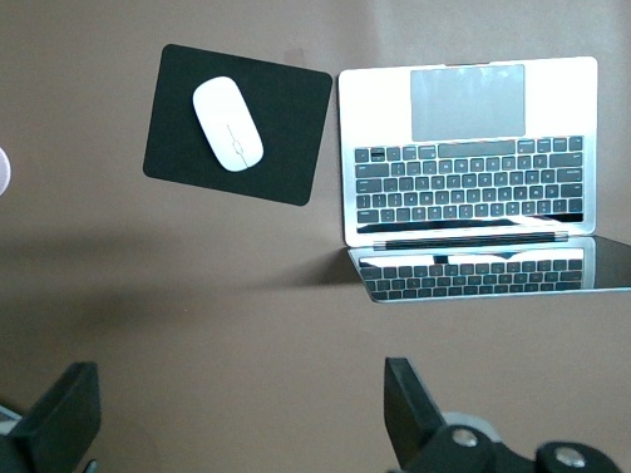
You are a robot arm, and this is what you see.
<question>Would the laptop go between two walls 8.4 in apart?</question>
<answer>No</answer>
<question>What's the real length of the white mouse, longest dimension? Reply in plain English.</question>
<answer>I'd put the white mouse at 4.4 in.</answer>
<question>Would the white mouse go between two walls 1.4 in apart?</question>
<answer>No</answer>
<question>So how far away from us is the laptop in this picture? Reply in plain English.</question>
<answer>Estimated at 22.8 in.</answer>
